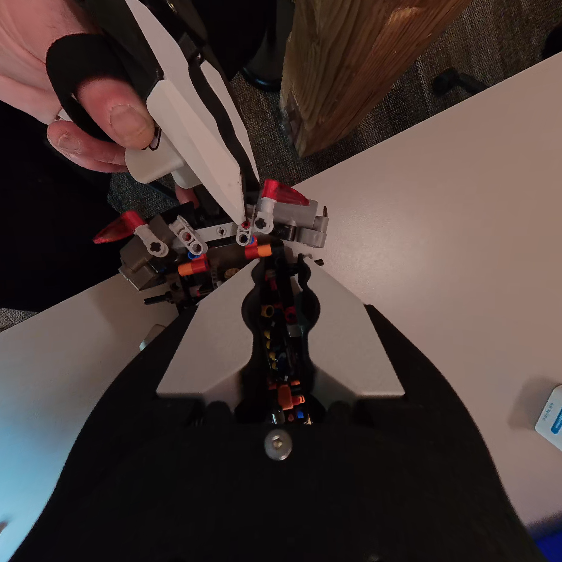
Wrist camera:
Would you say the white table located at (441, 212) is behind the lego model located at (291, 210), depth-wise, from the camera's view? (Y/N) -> Y
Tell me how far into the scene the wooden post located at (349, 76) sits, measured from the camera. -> Looks like 37.8 centimetres.
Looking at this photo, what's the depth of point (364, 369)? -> Approximately 7.0 centimetres.
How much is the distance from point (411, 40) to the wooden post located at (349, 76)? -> Around 9.0 centimetres, point to point.
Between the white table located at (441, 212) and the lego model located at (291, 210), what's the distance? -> My estimate is 11.4 centimetres.
